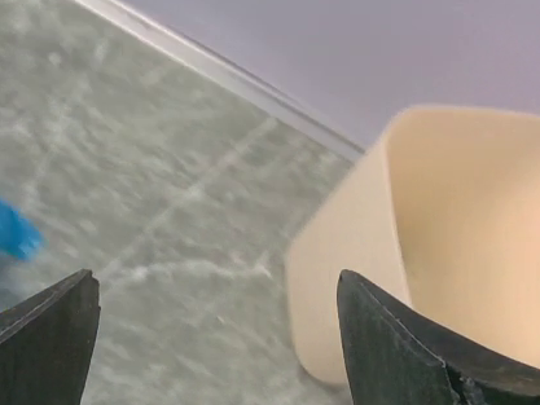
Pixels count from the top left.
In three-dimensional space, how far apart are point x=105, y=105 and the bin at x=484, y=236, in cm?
Best guess: 44.4 cm.
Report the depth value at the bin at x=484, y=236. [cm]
Around 52.4 cm.
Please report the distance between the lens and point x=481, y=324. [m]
Estimated at 0.518 m.
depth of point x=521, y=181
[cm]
Depth: 47.4 cm.
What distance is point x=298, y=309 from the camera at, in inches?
20.5 in from the camera.
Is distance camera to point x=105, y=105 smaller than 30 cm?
no
